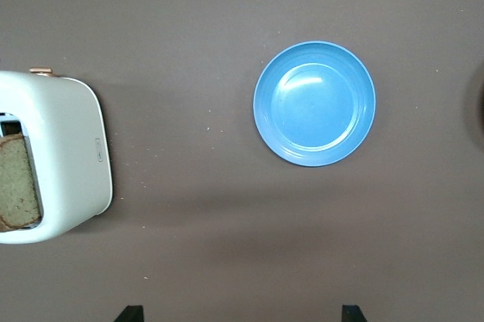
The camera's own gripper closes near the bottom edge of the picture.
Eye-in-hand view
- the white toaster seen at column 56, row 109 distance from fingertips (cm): 41.2
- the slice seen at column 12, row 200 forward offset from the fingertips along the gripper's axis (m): 0.227
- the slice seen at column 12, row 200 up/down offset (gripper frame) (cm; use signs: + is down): -2.4
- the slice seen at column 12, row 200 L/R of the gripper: left
